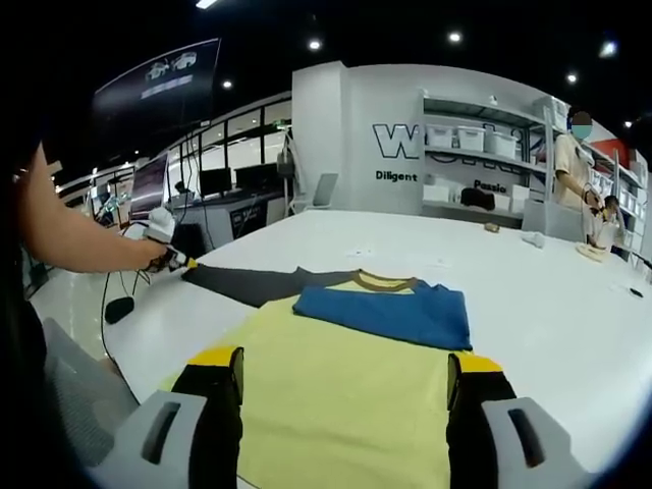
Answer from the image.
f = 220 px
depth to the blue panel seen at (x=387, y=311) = 0.34 m
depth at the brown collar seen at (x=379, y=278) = 0.46 m
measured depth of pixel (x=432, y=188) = 1.89 m
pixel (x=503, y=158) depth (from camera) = 1.47 m
